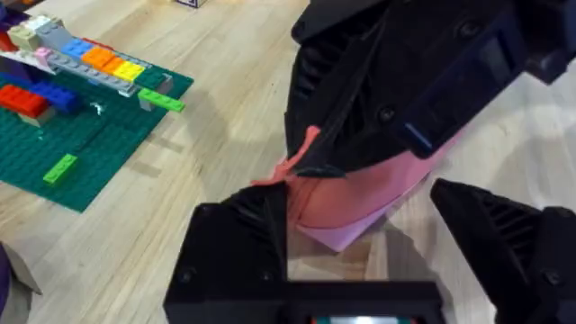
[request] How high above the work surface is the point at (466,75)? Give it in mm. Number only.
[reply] 163
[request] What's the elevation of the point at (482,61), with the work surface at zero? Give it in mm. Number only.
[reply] 167
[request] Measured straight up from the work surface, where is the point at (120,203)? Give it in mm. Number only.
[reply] 0
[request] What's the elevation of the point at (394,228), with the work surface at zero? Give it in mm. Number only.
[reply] 0
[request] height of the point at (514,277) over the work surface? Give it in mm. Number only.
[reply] 121
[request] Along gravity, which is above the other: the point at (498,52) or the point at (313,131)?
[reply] point at (498,52)
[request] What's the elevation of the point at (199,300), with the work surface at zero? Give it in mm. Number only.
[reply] 121
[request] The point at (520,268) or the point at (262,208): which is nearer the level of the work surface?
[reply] point at (262,208)
